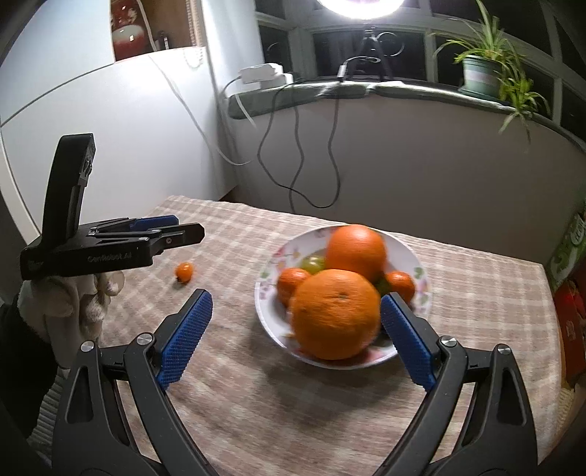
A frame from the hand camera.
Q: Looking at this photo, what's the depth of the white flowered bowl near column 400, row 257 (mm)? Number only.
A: 236
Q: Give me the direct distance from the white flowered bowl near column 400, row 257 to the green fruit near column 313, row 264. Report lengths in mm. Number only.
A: 101
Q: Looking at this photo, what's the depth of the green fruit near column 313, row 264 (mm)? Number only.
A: 238
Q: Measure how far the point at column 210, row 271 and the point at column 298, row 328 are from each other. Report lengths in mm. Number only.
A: 186
